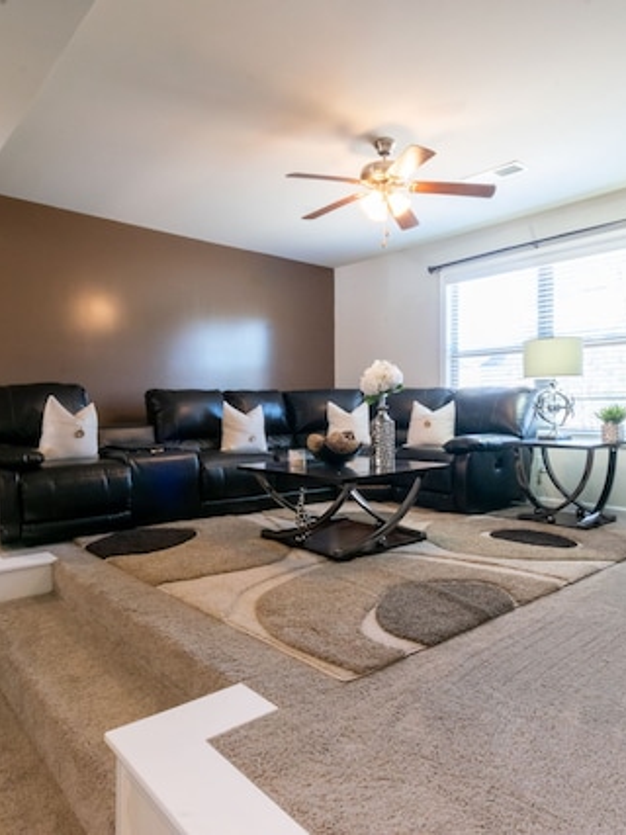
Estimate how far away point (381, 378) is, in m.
3.275
